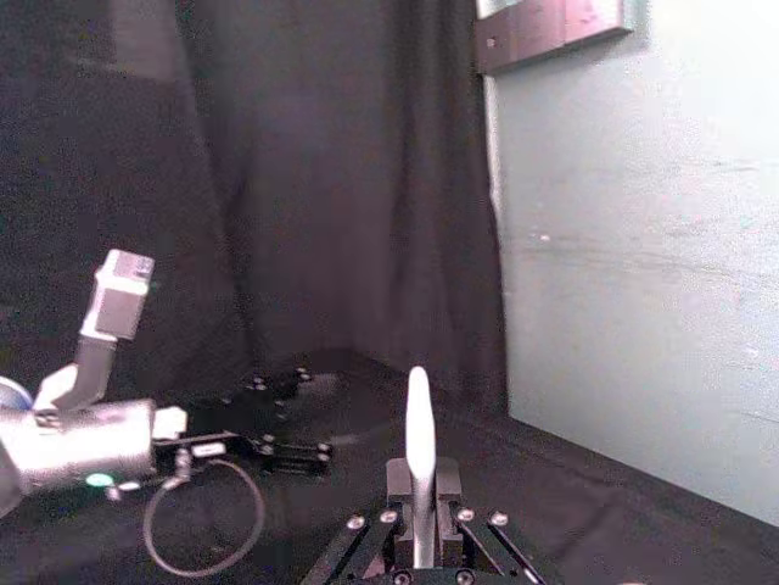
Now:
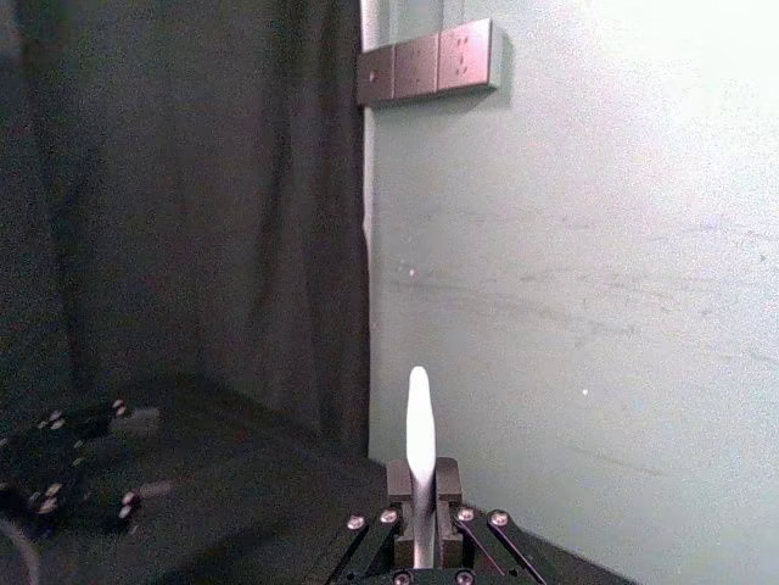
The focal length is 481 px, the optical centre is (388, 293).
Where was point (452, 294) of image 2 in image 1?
[590, 255]
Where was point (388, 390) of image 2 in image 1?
[527, 356]
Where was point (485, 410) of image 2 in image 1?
[632, 372]
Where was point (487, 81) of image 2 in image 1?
[619, 24]
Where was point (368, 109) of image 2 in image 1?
[488, 76]
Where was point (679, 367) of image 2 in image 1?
out of view
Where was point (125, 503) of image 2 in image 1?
[323, 451]
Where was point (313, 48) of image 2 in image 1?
[430, 24]
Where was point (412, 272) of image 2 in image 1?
[544, 237]
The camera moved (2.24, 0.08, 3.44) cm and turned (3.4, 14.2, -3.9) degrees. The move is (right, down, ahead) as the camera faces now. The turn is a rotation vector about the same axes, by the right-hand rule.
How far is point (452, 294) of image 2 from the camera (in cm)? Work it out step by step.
Match in image 1: (590, 255)
Lens distortion: small
Corrected for the turn = (590, 255) rotated by (-3.4, -14.2, 3.9) degrees = (461, 294)
Parallax in x = 461 - 452 = 9 px, too small to triangulate
Depth by eye ~ 82.8 cm
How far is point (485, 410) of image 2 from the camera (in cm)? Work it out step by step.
Match in image 1: (632, 372)
Lens distortion: small
Corrected for the turn = (632, 372) rotated by (-3.4, -14.2, 3.9) degrees = (492, 405)
Parallax in x = 492 - 485 = 7 px, too small to triangulate
Depth by eye ~ 81.0 cm
